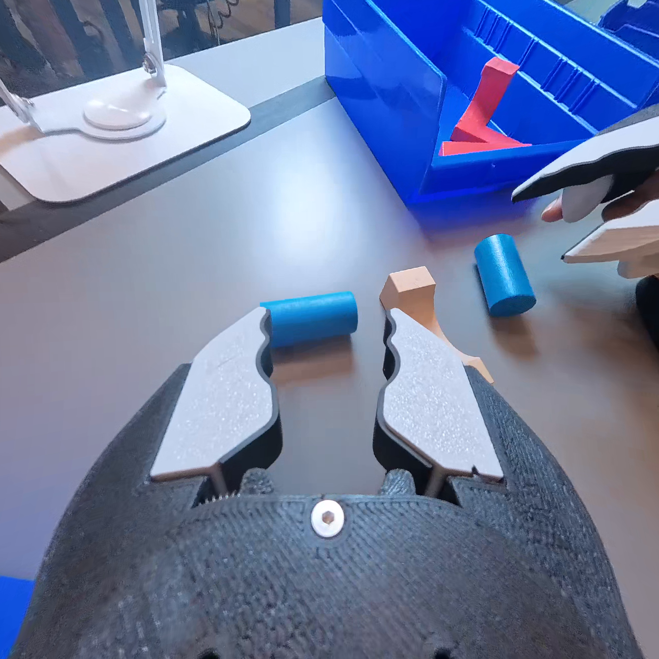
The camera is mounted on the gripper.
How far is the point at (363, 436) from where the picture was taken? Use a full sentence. Looking through the camera, the point at (363, 436) is about 0.170 m away.
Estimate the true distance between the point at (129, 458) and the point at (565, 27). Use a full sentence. The direct distance between the point at (129, 458) and the point at (565, 27) works out to 0.484 m.
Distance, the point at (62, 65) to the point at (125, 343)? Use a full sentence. Measured point to point, the point at (62, 65) and the point at (125, 343) are 2.200 m apart.
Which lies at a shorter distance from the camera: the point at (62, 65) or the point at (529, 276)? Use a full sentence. Checking the point at (62, 65) against the point at (529, 276), the one with less depth is the point at (529, 276).
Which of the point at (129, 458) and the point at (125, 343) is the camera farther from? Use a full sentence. Of the pair the point at (129, 458) and the point at (125, 343), the one farther out is the point at (125, 343).
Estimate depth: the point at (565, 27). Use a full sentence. From the lens, the point at (565, 27) is about 0.276 m away.
